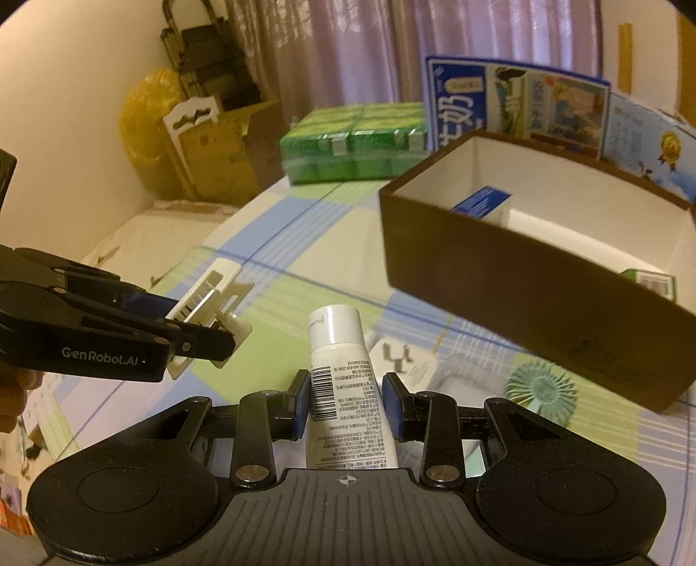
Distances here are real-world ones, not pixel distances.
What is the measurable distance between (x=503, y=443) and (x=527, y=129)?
1.577 feet

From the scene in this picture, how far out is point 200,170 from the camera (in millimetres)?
1209

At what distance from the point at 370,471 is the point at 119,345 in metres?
0.102

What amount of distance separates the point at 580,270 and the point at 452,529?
21.8 cm

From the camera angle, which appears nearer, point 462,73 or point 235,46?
point 462,73

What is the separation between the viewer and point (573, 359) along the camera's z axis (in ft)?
0.791

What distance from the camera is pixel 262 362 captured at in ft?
1.042

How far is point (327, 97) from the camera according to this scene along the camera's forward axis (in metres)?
1.468

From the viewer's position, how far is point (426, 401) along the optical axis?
0.096 m

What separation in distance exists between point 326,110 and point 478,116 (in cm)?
38.3

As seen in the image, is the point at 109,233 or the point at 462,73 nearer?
the point at 462,73

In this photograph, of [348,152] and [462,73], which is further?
[348,152]

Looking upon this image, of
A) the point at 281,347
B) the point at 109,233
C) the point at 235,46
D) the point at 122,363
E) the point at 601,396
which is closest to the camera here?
the point at 122,363

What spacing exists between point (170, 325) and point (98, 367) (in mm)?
52

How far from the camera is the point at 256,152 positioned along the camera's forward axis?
3.598ft

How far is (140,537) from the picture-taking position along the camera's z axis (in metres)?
0.034

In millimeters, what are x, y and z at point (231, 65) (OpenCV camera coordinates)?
(-690, -1394, 1472)

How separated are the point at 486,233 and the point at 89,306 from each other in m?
0.260

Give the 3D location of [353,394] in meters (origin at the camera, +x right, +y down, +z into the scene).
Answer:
(0.002, 0.038, 0.128)

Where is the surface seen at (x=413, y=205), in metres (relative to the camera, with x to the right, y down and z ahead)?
(0.056, -0.081, 0.266)

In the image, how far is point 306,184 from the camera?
1.942ft

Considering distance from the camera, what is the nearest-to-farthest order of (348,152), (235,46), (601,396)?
(601,396), (348,152), (235,46)

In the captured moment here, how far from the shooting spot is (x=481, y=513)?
1.74 inches
